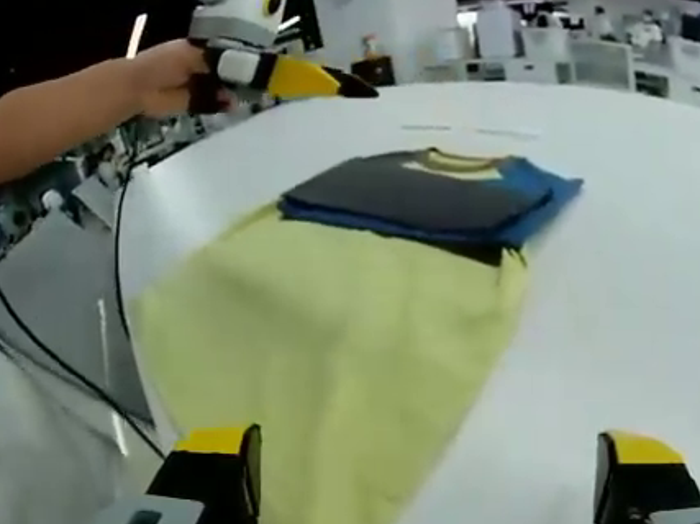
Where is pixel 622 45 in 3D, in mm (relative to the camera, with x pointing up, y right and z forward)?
(1285, 1462, 1230)

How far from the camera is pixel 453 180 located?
351mm

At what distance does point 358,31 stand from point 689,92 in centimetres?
266.1

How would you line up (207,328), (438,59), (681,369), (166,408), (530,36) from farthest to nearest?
1. (438,59)
2. (530,36)
3. (207,328)
4. (166,408)
5. (681,369)

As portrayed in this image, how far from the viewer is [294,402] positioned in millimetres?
180

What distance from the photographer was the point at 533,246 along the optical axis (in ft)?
0.758

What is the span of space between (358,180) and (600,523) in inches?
15.76

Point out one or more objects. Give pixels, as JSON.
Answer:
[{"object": "cable", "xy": [45, 347]}]

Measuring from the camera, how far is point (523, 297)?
192 millimetres

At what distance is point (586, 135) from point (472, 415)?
18.72 inches

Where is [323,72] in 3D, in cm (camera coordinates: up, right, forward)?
(13.6, -2.4, 22.6)

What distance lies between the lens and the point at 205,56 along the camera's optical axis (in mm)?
222

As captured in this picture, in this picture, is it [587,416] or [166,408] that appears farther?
[166,408]

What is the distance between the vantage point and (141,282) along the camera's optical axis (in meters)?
0.387

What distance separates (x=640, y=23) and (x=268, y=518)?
248.32 inches

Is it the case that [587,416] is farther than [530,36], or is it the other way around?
[530,36]

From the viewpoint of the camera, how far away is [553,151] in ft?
1.235

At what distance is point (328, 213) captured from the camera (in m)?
0.365
